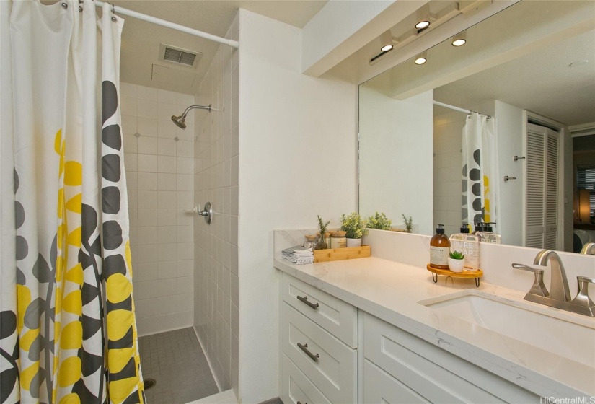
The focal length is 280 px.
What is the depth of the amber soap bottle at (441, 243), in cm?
116.1
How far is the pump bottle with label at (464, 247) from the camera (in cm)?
116.6
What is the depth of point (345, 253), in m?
1.600
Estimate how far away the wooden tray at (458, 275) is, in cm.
108.1
